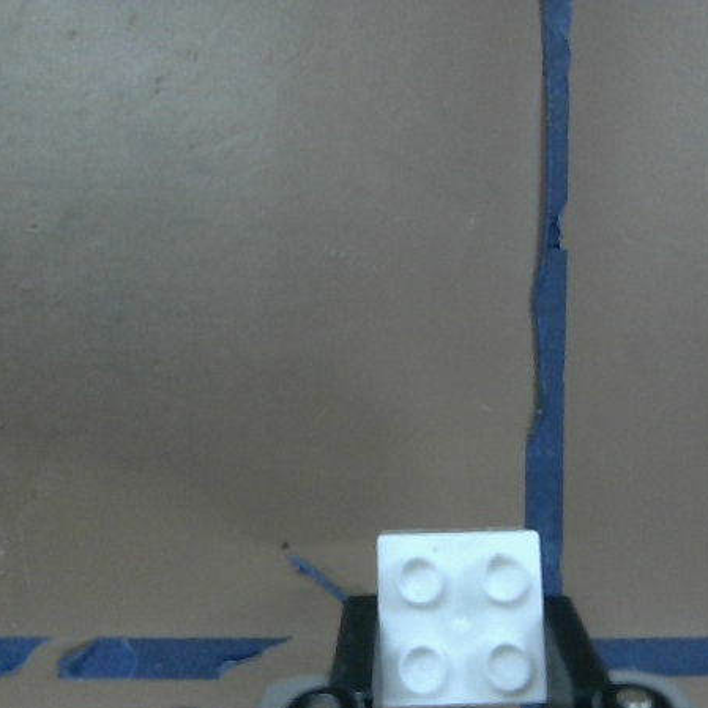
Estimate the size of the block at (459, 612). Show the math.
Real size ≈ 3.2 cm
Edge pixels: (457, 531), (462, 704)
Apparent size = √((462 − 457)² + (704 − 531)²) = 173 px
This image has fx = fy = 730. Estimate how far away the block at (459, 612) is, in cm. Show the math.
Distance from the camera = focal length × real size ÷ apparent size = 730 × 3.2 ÷ 173 = 13.5 cm
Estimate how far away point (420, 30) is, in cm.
19.4
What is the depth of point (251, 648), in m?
0.181
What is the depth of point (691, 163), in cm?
19.6
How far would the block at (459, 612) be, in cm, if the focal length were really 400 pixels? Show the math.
Distance from the camera = focal length × real size ÷ apparent size = 400 × 3.2 ÷ 173 = 7.4 cm
